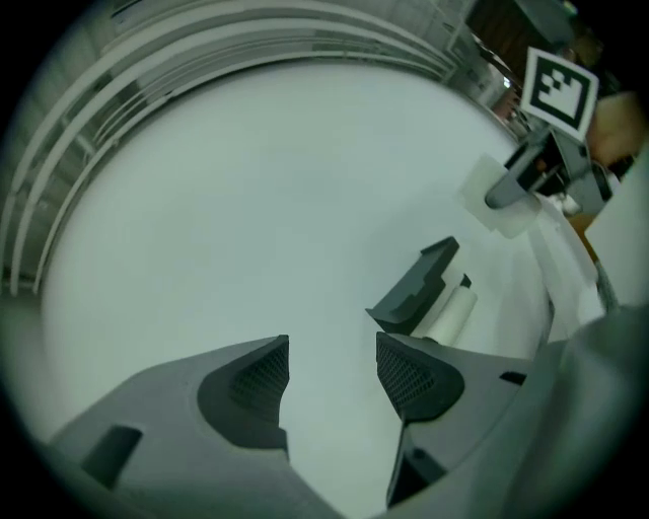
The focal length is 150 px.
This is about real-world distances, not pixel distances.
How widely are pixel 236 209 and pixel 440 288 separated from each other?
435mm

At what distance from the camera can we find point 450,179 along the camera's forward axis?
0.37 metres

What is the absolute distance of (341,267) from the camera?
0.26 meters

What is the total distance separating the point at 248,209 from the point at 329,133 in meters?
0.30

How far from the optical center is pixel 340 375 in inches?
8.26

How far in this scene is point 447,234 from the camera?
30.7 centimetres

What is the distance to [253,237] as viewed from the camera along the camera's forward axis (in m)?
0.25

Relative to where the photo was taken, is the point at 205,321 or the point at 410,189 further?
the point at 410,189

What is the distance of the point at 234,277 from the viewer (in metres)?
0.23

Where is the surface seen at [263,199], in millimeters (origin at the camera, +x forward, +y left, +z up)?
(271, 122, 115)

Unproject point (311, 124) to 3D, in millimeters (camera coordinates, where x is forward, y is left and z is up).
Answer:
(350, 42, 383)

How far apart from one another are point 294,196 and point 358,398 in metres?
0.38

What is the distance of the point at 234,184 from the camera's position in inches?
10.80

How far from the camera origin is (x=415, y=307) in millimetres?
137

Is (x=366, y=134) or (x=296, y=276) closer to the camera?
(x=296, y=276)

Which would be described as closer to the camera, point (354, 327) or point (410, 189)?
point (354, 327)

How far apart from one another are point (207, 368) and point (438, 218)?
1.437 feet
